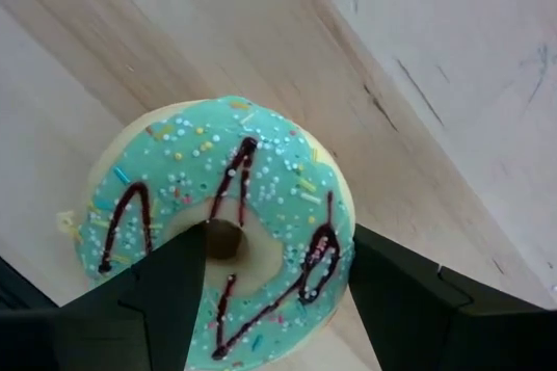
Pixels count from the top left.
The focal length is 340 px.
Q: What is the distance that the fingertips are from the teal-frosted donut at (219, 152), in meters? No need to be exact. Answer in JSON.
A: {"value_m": 0.04}
